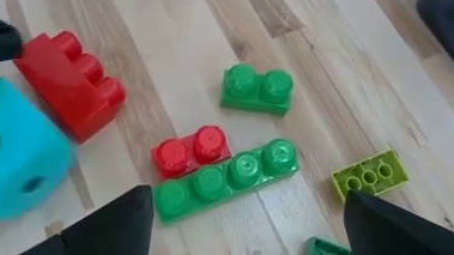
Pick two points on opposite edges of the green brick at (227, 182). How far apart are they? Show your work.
Physical span ~ 3.1 cm
Opposite edges: (219, 163), (233, 197)
Apparent span = sqrt((233 - 219)**2 + (197 - 163)**2) = 37 px
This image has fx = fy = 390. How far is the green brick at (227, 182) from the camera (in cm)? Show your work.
Distance = focal length * physical span / apparent span = 390 * 3.1 / 37 = 32.7 cm
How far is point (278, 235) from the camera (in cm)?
33.3
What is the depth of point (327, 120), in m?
0.374
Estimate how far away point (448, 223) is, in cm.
34.7
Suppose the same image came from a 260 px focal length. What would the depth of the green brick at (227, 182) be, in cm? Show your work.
Distance = focal length * physical span / apparent span = 260 * 3.1 / 37 = 21.8 cm
